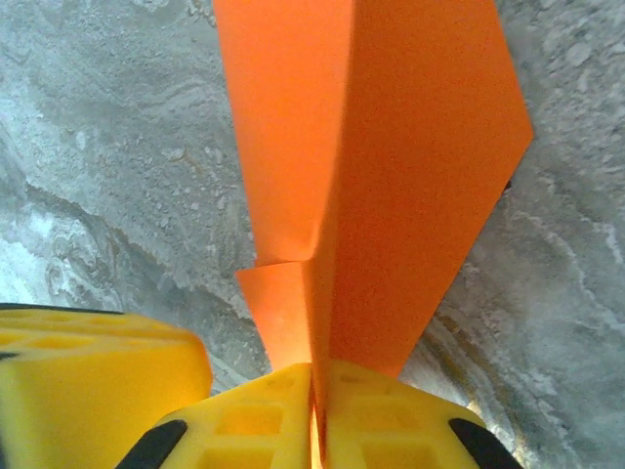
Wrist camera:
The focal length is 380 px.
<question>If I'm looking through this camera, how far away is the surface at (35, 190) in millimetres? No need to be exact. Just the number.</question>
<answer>245</answer>
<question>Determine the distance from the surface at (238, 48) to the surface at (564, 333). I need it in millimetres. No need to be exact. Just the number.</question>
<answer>121</answer>
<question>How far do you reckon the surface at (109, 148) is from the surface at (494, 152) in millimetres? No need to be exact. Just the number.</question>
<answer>173</answer>
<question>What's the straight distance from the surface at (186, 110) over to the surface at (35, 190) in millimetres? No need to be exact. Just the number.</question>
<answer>165</answer>
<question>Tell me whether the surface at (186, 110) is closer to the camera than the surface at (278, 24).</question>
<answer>no</answer>
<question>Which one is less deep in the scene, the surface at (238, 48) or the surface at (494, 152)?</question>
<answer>surface at (494, 152)</answer>
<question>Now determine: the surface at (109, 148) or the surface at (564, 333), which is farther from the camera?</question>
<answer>surface at (109, 148)</answer>
